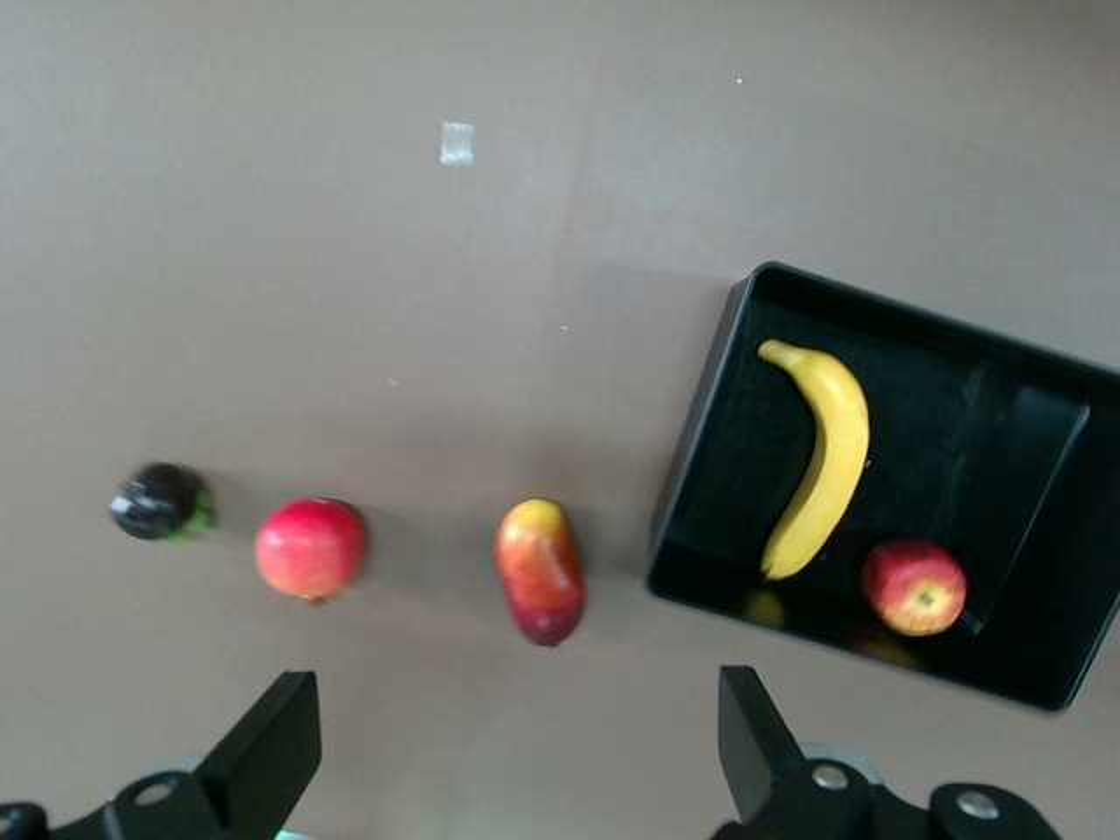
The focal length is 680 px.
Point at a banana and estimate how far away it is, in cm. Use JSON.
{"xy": [826, 384], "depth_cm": 50.2}
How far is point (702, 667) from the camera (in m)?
0.593
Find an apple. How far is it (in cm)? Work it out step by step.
Location: (916, 585)
Endpoints: (882, 617), (947, 551)
Apparent size = √((947 - 882)² + (617 - 551)²) = 93 px
Actual size ≈ 7.0 cm
Distance = focal length · actual size / apparent size = 680 · 7.0 / 93 = 51.2 cm
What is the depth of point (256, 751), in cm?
11.9
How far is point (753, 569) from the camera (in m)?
0.567
